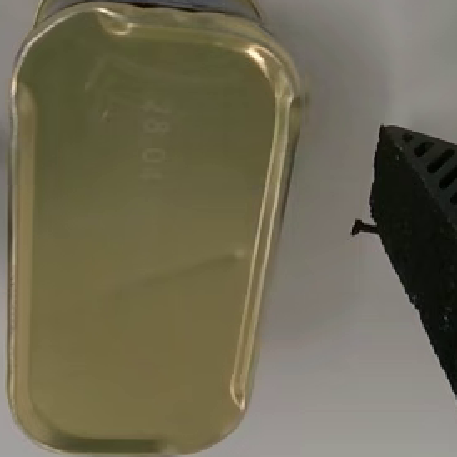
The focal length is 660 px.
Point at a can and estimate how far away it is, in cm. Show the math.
Pixel: (155, 99)
Edges: (10, 205), (282, 212)
Apparent size = √((282 - 10)² + (212 - 205)²) = 272 px
True size ≈ 5.0 cm
Depth = focal length · true size / apparent size = 660 · 5.0 / 272 = 12.1 cm
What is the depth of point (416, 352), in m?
0.196
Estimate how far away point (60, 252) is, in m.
0.119
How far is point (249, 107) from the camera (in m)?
0.114
